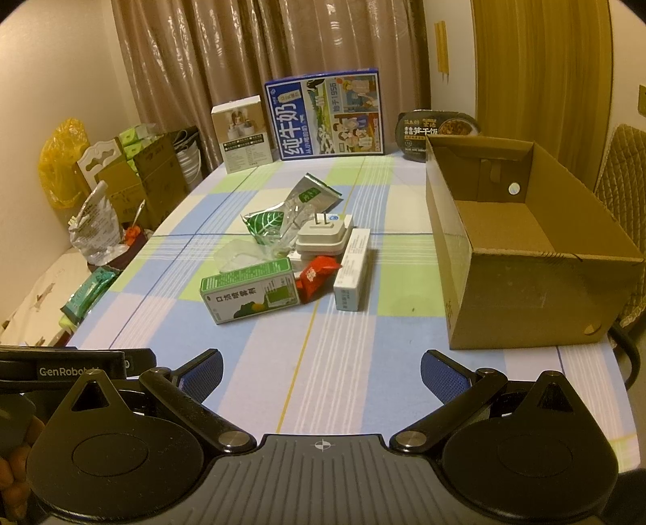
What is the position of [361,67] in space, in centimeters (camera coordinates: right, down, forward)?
(19.9, -107.7, 125.4)

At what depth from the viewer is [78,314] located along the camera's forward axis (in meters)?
0.66

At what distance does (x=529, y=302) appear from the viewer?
0.24 meters

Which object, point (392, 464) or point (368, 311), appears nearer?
point (392, 464)

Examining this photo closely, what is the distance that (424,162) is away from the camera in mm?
663

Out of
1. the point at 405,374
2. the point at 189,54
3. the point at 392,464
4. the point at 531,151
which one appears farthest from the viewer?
the point at 189,54

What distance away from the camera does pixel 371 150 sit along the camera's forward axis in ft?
2.35

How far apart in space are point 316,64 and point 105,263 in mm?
1387

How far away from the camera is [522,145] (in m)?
0.41

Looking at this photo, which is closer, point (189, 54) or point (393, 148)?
point (393, 148)

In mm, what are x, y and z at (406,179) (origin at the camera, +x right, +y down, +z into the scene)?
(180, -212, 604)

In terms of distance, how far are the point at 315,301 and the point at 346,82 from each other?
538 millimetres

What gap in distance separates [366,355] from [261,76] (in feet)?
5.17

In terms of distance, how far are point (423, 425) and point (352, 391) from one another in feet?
0.76

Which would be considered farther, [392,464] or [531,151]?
[531,151]

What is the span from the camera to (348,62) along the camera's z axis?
4.078 ft

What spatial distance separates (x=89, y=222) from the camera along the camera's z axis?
0.96 m

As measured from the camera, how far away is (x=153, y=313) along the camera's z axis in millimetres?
404

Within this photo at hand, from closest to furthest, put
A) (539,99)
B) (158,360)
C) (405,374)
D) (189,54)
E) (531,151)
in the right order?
1. (405,374)
2. (158,360)
3. (531,151)
4. (539,99)
5. (189,54)

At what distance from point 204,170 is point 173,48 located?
83.2cm

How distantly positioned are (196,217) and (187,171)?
1.16 metres

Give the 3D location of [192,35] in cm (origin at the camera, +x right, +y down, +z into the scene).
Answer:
(-72.8, -137.8, 117.6)

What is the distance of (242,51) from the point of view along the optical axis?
122.7cm
